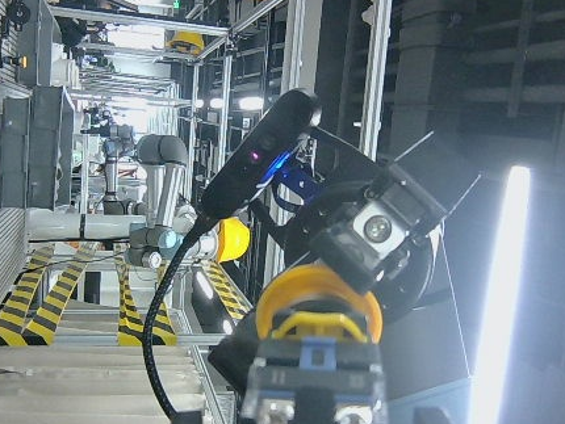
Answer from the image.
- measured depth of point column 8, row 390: 2.97 m
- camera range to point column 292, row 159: 0.34 m
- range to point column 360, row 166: 0.33 m
